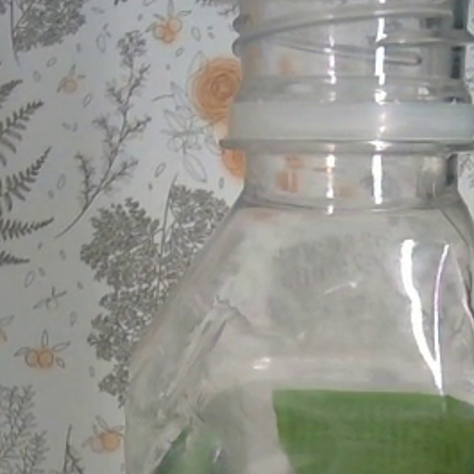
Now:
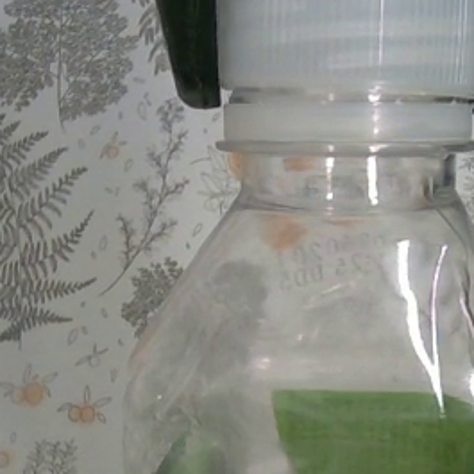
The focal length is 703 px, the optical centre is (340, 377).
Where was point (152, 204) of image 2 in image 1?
[113, 142]
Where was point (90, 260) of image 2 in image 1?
[47, 199]
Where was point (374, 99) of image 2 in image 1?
moved
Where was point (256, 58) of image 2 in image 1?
moved
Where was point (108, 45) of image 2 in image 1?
out of view
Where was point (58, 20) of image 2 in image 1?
out of view
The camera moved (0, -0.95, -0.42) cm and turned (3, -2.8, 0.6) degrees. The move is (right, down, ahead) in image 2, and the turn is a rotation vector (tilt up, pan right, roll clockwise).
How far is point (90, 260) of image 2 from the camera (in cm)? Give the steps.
Same point in image 1: (47, 199)
Lens distortion: small
Corrected for the turn = (47, 199) rotated by (-3, 2.8, -0.6) degrees = (88, 243)
Shift in y = 243 - 260 = -17 px
Pixels from centre = 243 - 377 = -134 px
Depth = (focal length * move down - pixels from centre * move ahead) / shift = (703 * (-0.95) - (-134) * (-0.42)) / (-17) = (-667.85 - 56.28) / (-17) = -724.13 / (-17) = 42.6 cm
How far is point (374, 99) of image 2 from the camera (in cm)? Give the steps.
Same point in image 1: it moved, so can't triangulate
Depth: about 7.6 cm
